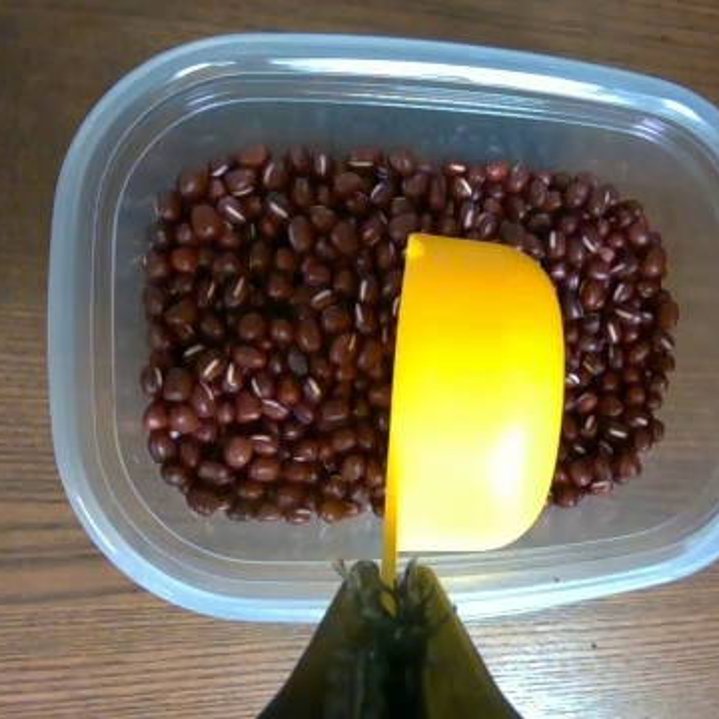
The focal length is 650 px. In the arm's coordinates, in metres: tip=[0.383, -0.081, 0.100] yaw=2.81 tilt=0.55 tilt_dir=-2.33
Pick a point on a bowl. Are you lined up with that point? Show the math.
Bowl: pixel (336, 92)
Spot straight below the gripper: (335, 518)
Error right in the image ≈ -0.005 m
Error up in the image ≈ 0.094 m
Image right, in the arm's axes = (cos(yaw), sin(yaw)) = (cos(2.81), sin(2.81)) = (-0.946, 0.326)
Image up, in the arm's axes = (-sin(yaw), cos(yaw)) = (-0.326, -0.946)
Move = error right × image right + error up × image up = -0.005 × (-0.946, 0.326) + 0.094 × (-0.326, -0.946) = (-0.026, -0.091) m
New position = tip + move = (0.383, -0.081) + (-0.026, -0.091) = (0.357, -0.172) m
Length of the move = √((-0.026)² + (-0.091)²) = 0.095 m
Lined up (within 0.02 m)? 0.095 ≥ 0.02, so no
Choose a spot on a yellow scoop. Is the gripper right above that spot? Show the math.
Yellow scoop: pixel (478, 372)
Spot straight below the gripper: (335, 518)
Error right in the image ≈ 0.013 m
Error up in the image ≈ 0.033 m
Image right, in the arm's axes = (cos(yaw), sin(yaw)) = (cos(2.81), sin(2.81)) = (-0.946, 0.326)
Image up, in the arm's axes = (-sin(yaw), cos(yaw)) = (-0.326, -0.946)
Move = error right × image right + error up × image up = 0.013 × (-0.946, 0.326) + 0.033 × (-0.326, -0.946) = (-0.023, -0.027) m
New position = tip + move = (0.383, -0.081) + (-0.023, -0.027) = (0.360, -0.108) m
Length of the move = √((-0.023)² + (-0.027)²) = 0.035 m
Lined up (within 0.02 m)? 0.035 ≥ 0.02, so no
